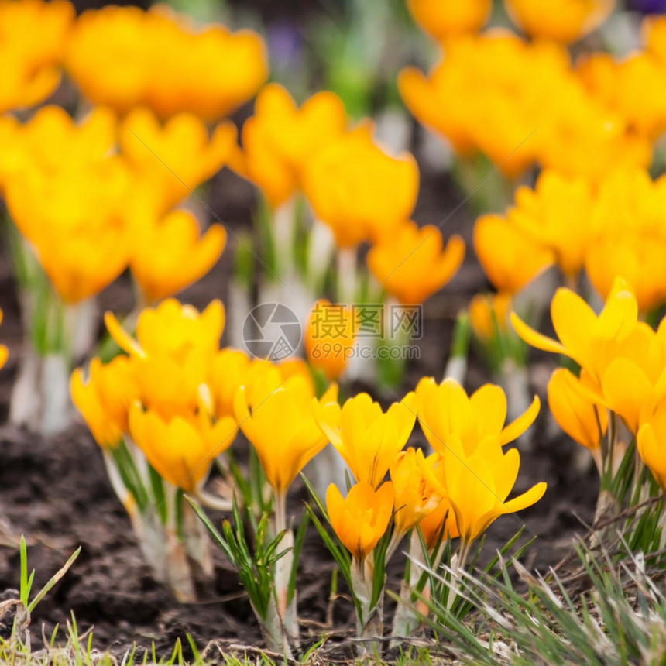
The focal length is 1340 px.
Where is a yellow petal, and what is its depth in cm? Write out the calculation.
Location: (626, 391)
Endpoints: (618, 358), (636, 431)
Apparent size = sqrt((636 - 618)^2 + (431 - 358)^2) = 75 px
Actual size: about 2.6 cm
Distance = focal length * actual size / apparent size = 1340 * 2.6 / 75 = 46.5 cm
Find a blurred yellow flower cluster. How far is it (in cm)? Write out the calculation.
Location: (522, 108)
Endpoints: (408, 68), (650, 152)
Apparent size = sqrt((650 - 408)^2 + (152 - 68)^2) = 256 px
Actual size: about 13.8 cm
Distance = focal length * actual size / apparent size = 1340 * 13.8 / 256 = 72.2 cm
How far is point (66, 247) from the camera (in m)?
0.57
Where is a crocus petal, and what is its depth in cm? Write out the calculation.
Location: (573, 324)
Endpoints: (564, 288), (583, 365)
Apparent size = sqrt((583 - 564)^2 + (365 - 288)^2) = 79 px
Actual size: about 2.8 cm
Distance = focal length * actual size / apparent size = 1340 * 2.8 / 79 = 47.5 cm
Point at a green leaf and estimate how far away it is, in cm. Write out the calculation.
Location: (52, 580)
Endpoints: (27, 609), (80, 547)
Apparent size = sqrt((80 - 27)^2 + (609 - 547)^2) = 82 px
Actual size: about 2.9 cm
Distance = focal length * actual size / apparent size = 1340 * 2.9 / 82 = 47.4 cm
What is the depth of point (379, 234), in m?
0.62
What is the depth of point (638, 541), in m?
0.48
